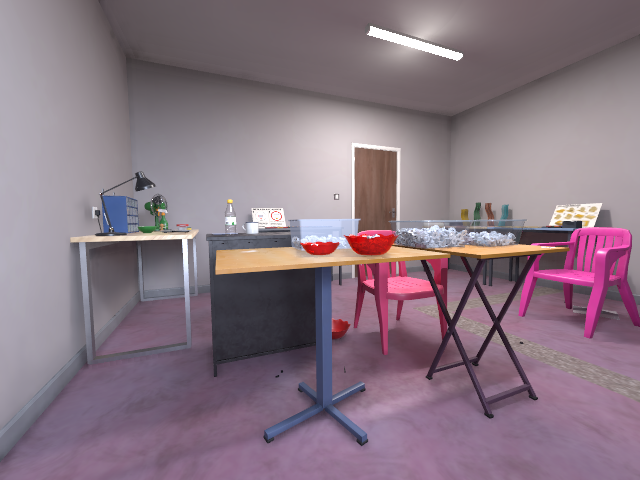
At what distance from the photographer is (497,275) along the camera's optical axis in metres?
4.154

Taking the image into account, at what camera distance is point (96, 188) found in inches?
81.28

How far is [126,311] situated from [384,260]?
8.919ft

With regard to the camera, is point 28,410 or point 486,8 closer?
point 28,410

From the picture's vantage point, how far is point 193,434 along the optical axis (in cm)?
114.5

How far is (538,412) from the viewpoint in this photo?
4.111ft

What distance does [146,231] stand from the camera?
7.158 ft

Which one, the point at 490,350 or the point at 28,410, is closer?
the point at 28,410

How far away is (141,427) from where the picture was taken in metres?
1.188

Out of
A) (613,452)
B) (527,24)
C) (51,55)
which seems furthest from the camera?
(527,24)

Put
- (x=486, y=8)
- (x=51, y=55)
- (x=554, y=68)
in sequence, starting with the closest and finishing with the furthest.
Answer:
(x=51, y=55), (x=486, y=8), (x=554, y=68)

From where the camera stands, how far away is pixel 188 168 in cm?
331.8

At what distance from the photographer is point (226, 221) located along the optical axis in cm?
165.1

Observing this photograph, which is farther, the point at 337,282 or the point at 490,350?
the point at 337,282

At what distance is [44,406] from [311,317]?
1.370m

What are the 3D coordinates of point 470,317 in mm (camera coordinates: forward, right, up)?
(2484, 1358, -699)

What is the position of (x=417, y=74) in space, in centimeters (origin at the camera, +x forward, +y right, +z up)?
(344.1, 121.9, 206.9)

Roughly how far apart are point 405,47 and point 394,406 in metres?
3.286

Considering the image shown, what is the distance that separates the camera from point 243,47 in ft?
9.425

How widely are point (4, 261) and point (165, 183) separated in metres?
2.326

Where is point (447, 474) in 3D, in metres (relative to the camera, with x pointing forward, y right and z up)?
(0.952, 0.441, -0.811)

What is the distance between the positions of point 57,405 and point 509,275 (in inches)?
187.09

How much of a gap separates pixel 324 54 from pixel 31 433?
3.619m
